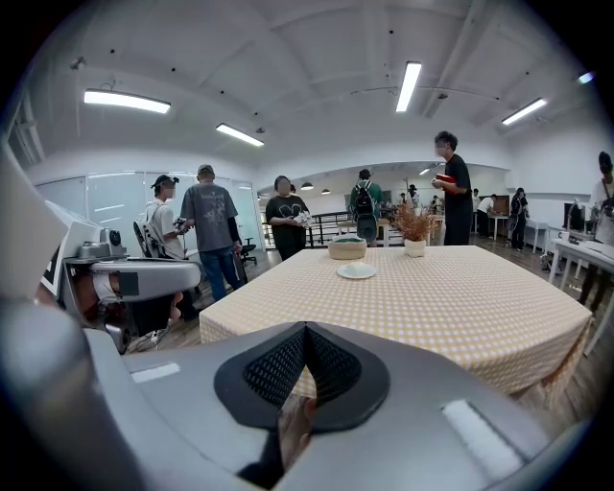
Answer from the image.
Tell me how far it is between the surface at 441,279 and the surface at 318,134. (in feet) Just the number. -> 13.7
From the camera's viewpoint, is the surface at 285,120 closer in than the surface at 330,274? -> No
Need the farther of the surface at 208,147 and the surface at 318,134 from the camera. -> surface at 318,134
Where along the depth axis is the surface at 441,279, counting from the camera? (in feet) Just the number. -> 1.2
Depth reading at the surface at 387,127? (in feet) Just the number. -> 8.6
